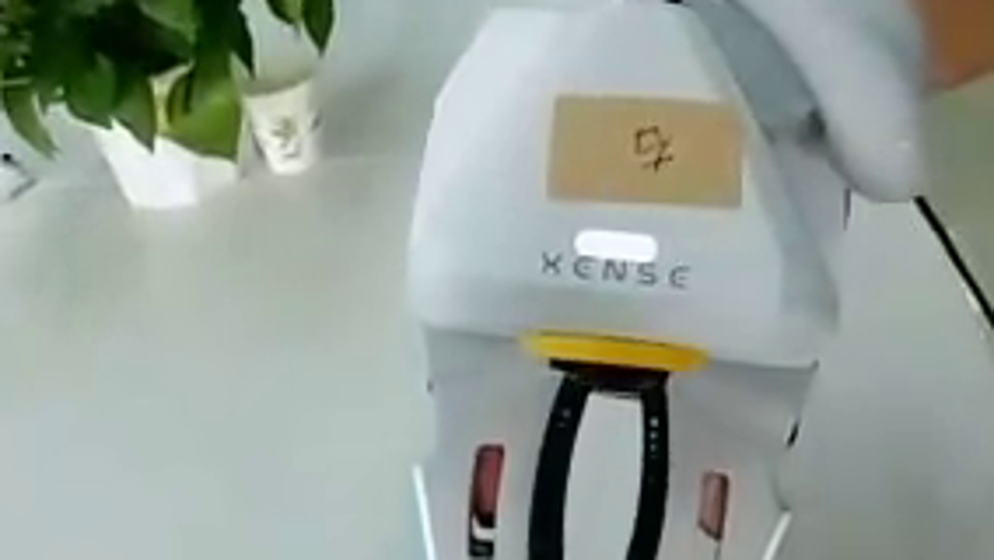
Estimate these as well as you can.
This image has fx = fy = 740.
Can you tell me if the tan square sticker is right or left of the potted plant in this shot?
=> right
Which way does the white pot near column 162, row 176 need to move, left or right, to be horizontally centred in the photo?
=> right
quick one: in the image, would the potted plant go down or up to get to the tan square sticker?
=> down
Tell me whether the tan square sticker has to head closer to the camera or farther from the camera to reach the potted plant.
=> farther
The tan square sticker is staying where it is; to get the white pot near column 162, row 176 there, must it go farther from the camera or closer to it?
=> closer
Which way in the image, up or down, should the robot move the white pot near column 162, row 176 to put it at the potted plant?
=> up
